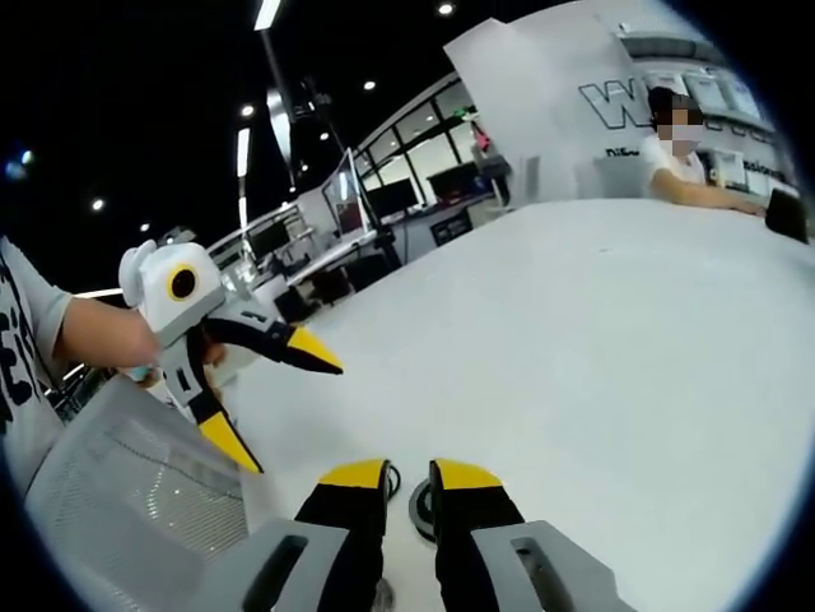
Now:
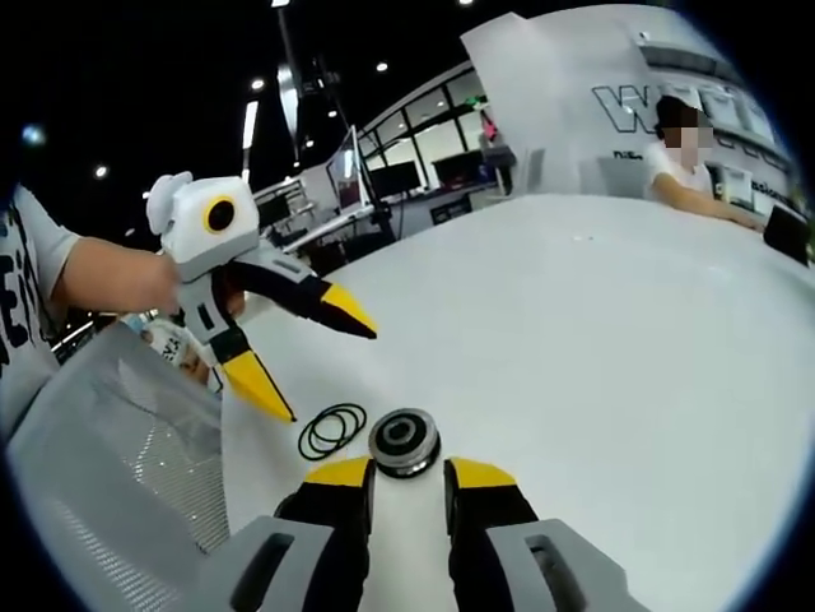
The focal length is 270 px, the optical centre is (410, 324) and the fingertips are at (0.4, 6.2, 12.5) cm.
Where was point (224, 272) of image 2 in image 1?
[201, 327]
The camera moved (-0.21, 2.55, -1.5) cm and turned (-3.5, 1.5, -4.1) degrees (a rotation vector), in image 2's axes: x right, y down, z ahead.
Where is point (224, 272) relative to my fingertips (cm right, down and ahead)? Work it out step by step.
Match in image 1: (201, 327)
Lens distortion: too large to triangulate
Estimated depth ≈ 17.5 cm
Right of the camera ≈ -14.7 cm
Down from the camera ≈ -4.2 cm
From the fingertips = (right, down, depth) − fingertips = (-14.7, -4.2, 17.5) − (0.4, 6.2, 12.5) = (-15.1, -10.4, 5.0) cm
Would the fingertips close on that exact spot? no
